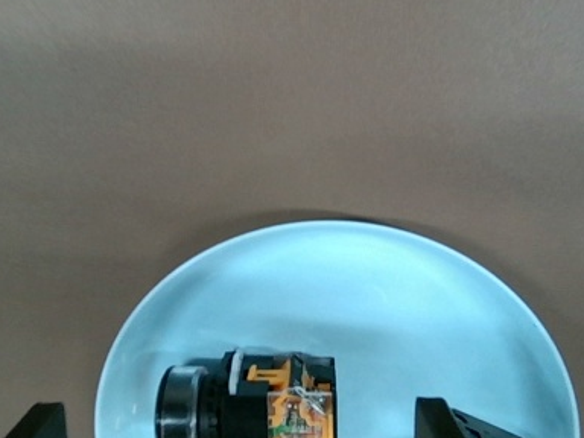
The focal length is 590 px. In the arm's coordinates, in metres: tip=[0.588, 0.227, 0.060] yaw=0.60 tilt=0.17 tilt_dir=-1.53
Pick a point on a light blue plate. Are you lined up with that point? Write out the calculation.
Light blue plate: at (414, 320)
Spot straight below the gripper: (271, 305)
Offset right in the picture ≈ 0.055 m
Offset up in the picture ≈ -0.004 m
Picture right, in the arm's axes = (cos(yaw), sin(yaw)) = (cos(0.60), sin(0.60)) = (0.825, 0.565)
Picture up, in the arm's axes = (-sin(yaw), cos(yaw)) = (-0.565, 0.825)
Move = offset right × picture right + offset up × picture up = 0.055 × (0.825, 0.565) + (-0.004) × (-0.565, 0.825) = (0.048, 0.028) m
New position = tip + move = (0.588, 0.227) + (0.048, 0.028) = (0.636, 0.255) m
Length of the move = √(0.048² + 0.028²) = 0.056 m
Lined up (within 0.02 m)? 0.056 ≥ 0.02, so no
